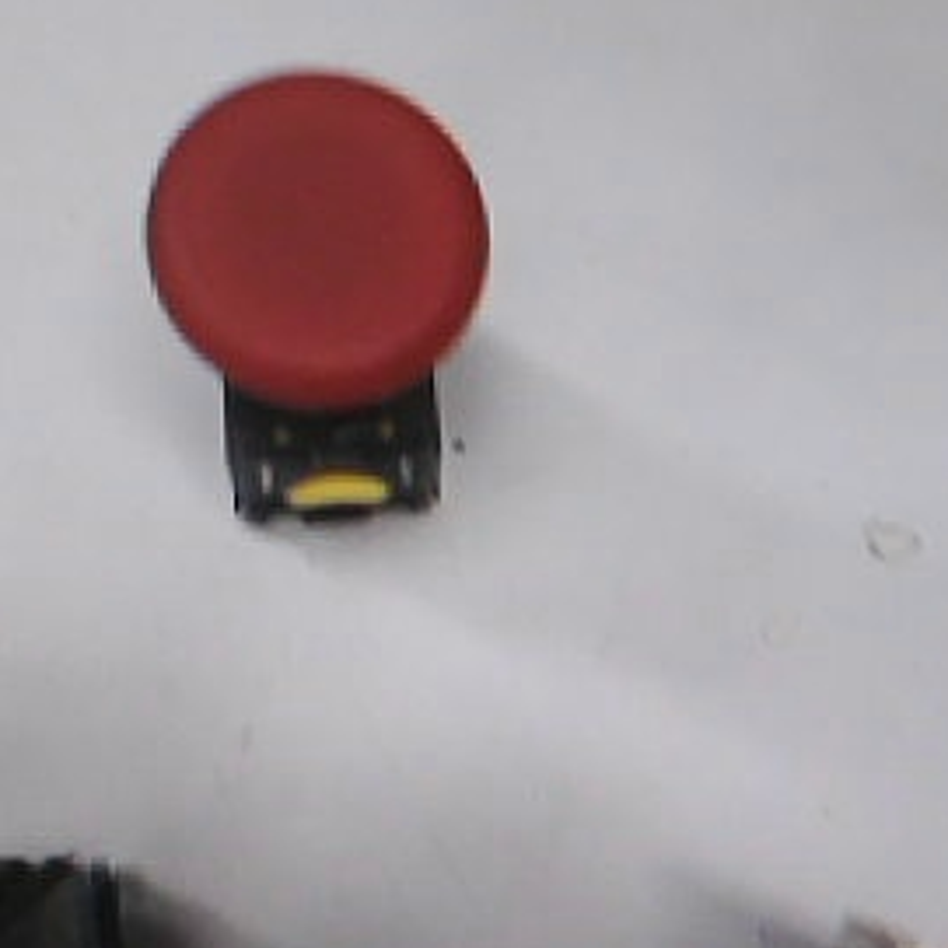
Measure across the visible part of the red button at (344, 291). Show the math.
True size ≈ 3.7 cm
Opposite edges: (161, 307), (485, 280)
Apparent size = √((485 − 161)² + (307 − 280)²) = 325 px
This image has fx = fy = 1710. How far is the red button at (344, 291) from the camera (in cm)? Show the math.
Distance = focal length × true size / apparent size = 1710 × 3.7 / 325 = 19.5 cm
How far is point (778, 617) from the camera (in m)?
0.269
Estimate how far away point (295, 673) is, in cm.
25.8
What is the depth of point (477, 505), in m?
0.267
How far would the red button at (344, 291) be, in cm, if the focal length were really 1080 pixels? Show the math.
Distance = focal length × true size / apparent size = 1080 × 3.7 / 325 = 12.3 cm
